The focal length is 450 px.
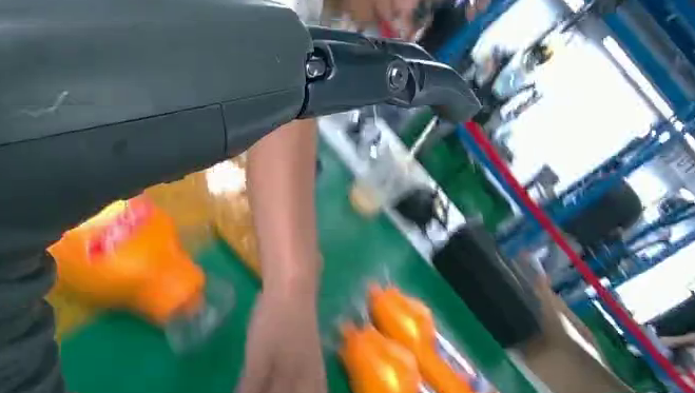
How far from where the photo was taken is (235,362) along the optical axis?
0.389 metres

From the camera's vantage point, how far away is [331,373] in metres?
0.466

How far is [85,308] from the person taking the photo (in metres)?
0.326

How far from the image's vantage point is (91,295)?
32.0 cm

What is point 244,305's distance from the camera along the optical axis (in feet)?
1.450

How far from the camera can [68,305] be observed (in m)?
0.317

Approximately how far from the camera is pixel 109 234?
316mm

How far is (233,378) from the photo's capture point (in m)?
0.376
